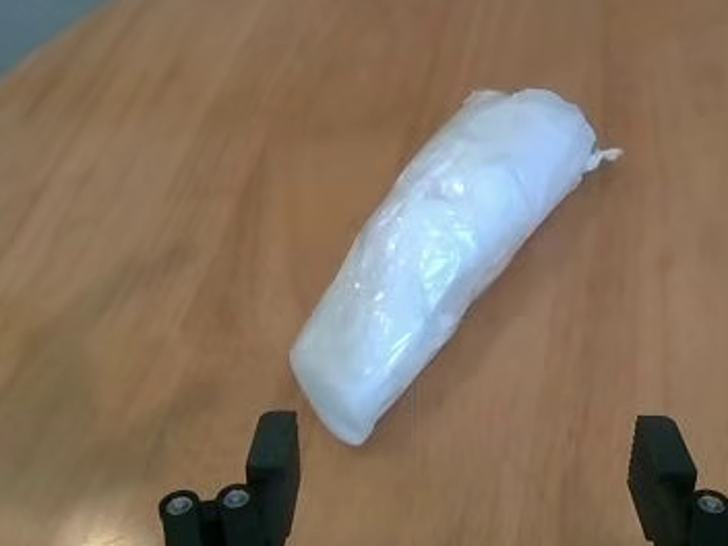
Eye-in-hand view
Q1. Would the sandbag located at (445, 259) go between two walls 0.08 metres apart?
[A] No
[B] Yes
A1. [B]

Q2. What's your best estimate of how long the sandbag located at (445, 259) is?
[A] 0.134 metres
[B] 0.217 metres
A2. [A]

